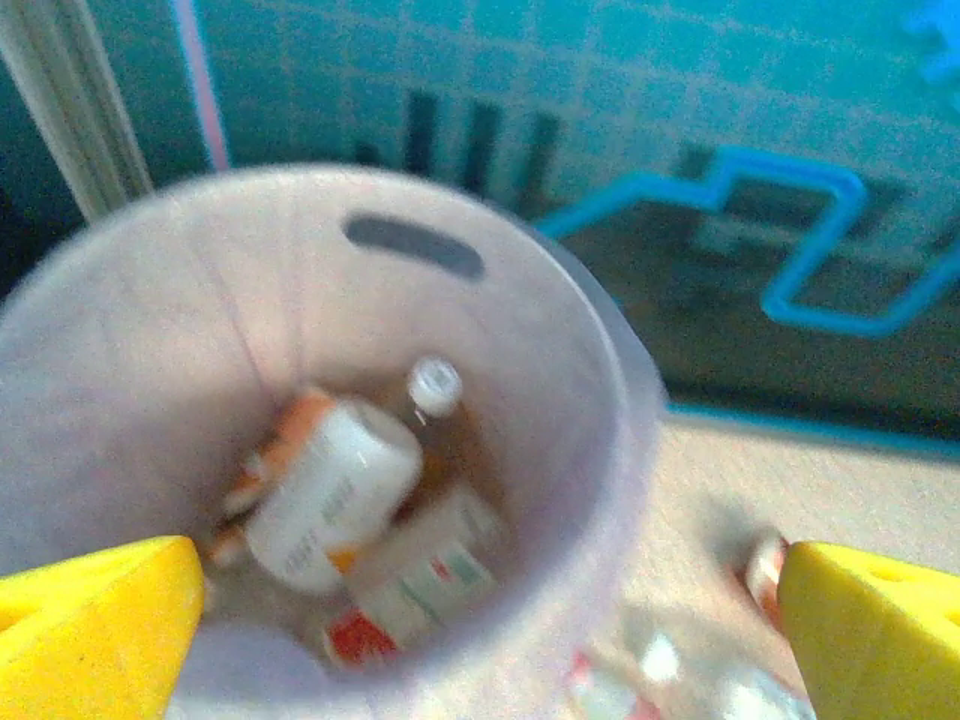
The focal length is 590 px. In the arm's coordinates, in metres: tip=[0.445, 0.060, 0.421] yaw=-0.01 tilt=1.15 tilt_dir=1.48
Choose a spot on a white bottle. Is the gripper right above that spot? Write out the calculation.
White bottle: at (335, 503)
Where the gripper would land: (426, 688)
Gap right in the picture ≈ -0.049 m
Gap up in the picture ≈ 0.111 m
Picture right, in the arm's axes = (cos(yaw), sin(yaw)) = (cos(-0.01), sin(-0.01)) = (1.000, -0.010)
Picture up, in the arm's axes = (-sin(yaw), cos(yaw)) = (0.010, 1.000)
Move = gap right · picture right + gap up · picture up = -0.049 · (1.000, -0.010) + 0.111 · (0.010, 1.000) = (-0.048, 0.111) m
Target = tip + move = (0.445, 0.060) + (-0.048, 0.111) = (0.397, 0.171) m
Length of the move = √((-0.048)² + 0.111²) = 0.121 m
Lined up (within 0.02 m)? 0.121 ≥ 0.02, so no
